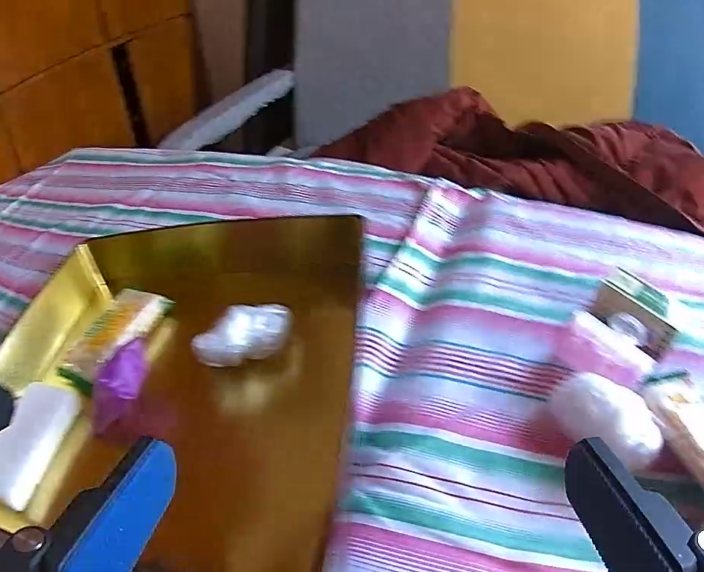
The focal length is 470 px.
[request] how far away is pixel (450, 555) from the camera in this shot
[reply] around 0.205m
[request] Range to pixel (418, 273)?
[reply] around 0.389m
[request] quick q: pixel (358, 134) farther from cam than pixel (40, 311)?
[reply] yes
